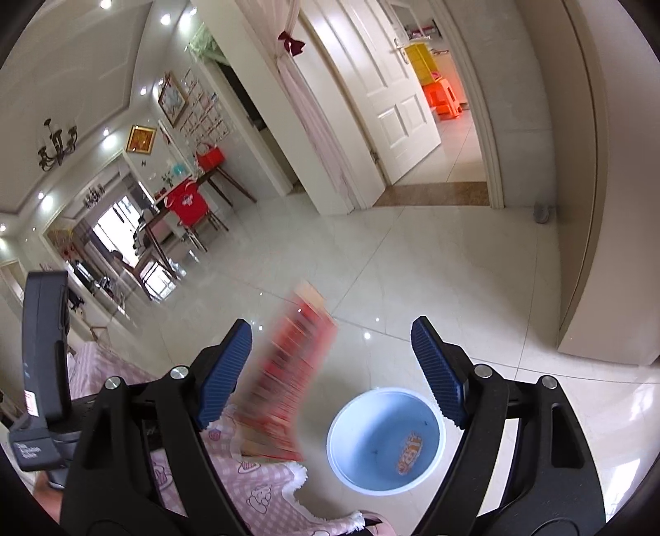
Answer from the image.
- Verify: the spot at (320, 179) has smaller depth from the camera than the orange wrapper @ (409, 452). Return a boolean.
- False
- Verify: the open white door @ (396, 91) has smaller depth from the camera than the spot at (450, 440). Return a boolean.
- False
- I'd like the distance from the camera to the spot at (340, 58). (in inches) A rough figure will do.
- Around 51 inches.
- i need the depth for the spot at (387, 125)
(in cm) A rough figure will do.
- Around 165 centimetres.
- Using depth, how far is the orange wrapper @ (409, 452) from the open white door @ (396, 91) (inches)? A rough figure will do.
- Around 84 inches.
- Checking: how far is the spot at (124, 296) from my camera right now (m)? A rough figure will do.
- Around 3.47 metres.
